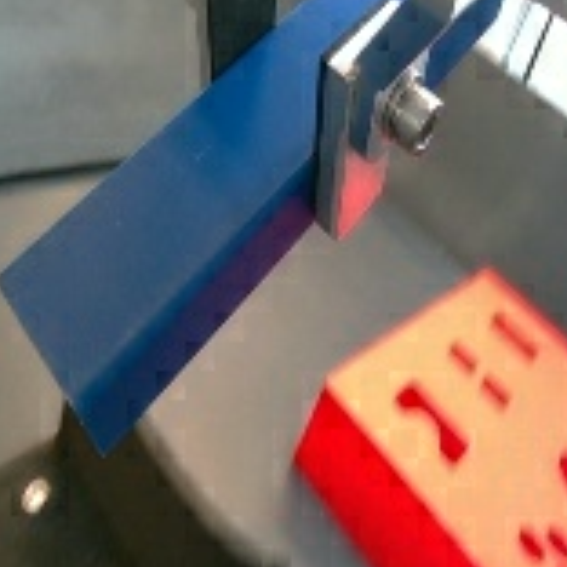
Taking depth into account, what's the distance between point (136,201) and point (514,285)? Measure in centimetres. 50.0
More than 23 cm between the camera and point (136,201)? no
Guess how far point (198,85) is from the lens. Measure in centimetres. 52.4
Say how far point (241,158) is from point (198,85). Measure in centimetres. 42.2
